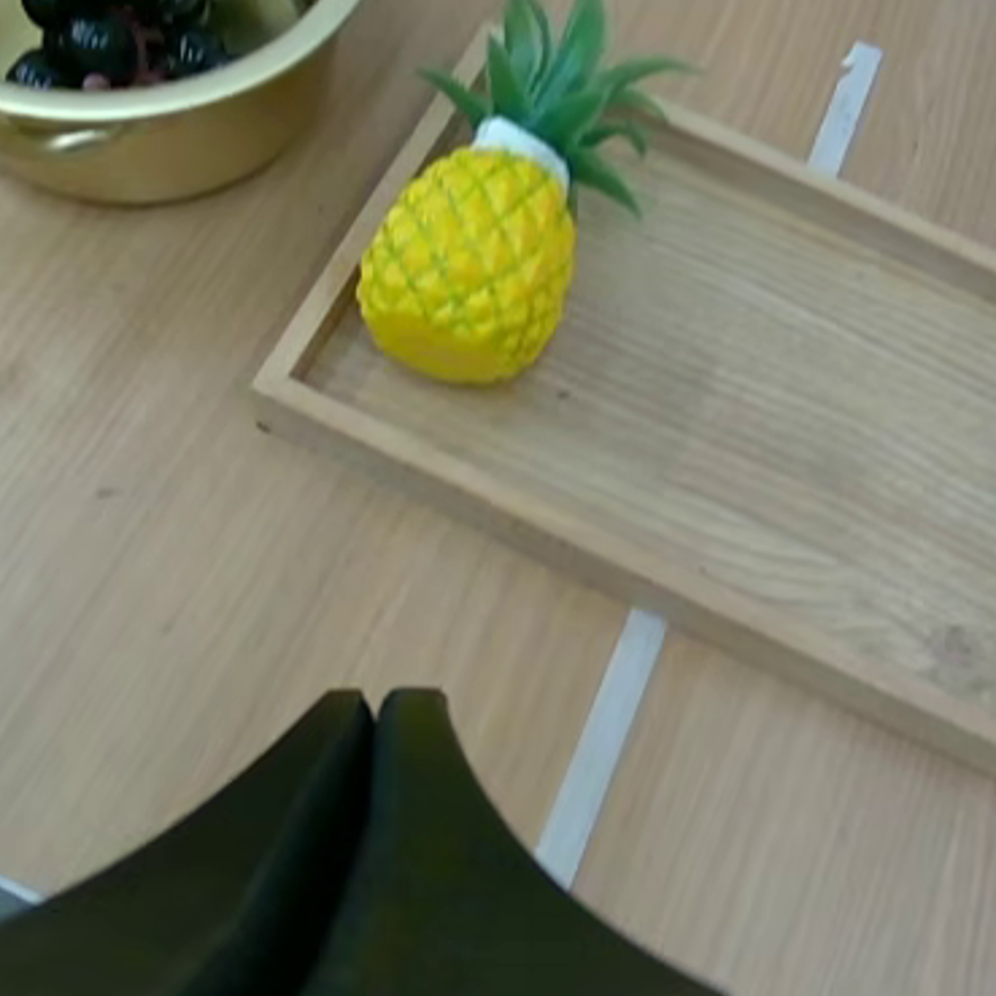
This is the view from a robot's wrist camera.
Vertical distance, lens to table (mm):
302
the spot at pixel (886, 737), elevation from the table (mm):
0
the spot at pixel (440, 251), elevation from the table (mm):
65
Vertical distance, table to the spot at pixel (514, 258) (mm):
65
